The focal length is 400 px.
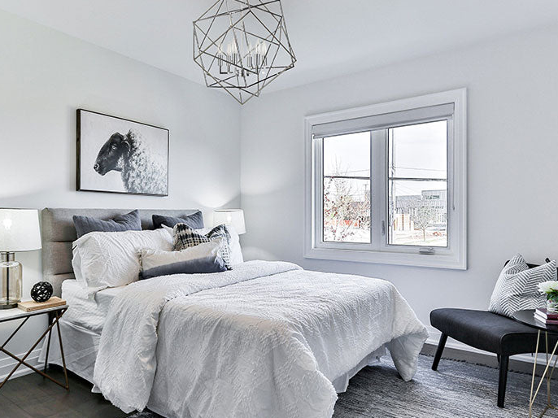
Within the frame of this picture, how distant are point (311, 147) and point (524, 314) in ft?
8.34

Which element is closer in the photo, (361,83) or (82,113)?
(82,113)

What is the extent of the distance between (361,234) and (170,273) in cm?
211

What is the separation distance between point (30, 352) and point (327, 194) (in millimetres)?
2982

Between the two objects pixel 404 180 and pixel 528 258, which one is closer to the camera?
pixel 528 258

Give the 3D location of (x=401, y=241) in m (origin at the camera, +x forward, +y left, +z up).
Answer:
(3.82, -1.15, -0.31)

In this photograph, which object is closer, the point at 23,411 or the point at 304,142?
the point at 23,411

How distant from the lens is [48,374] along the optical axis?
8.94 feet

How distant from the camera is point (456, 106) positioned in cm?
349

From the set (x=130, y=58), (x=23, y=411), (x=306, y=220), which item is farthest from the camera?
(x=306, y=220)

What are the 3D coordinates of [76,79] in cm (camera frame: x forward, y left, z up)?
(314, 160, 102)

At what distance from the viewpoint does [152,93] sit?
3.76 m

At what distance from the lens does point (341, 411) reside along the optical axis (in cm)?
226

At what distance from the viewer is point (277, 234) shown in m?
4.52

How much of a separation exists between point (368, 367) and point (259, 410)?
1511mm

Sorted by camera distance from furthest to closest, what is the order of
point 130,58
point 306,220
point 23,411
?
point 306,220 > point 130,58 > point 23,411

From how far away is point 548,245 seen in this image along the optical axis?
10.2 feet

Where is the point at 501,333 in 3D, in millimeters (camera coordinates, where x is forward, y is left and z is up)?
(2375, -1294, -723)

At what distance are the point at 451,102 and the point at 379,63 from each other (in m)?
0.76

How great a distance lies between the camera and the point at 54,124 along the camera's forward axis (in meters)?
2.99

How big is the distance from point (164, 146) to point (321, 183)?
1665mm

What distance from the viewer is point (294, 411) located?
160 centimetres

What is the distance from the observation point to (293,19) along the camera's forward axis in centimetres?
294
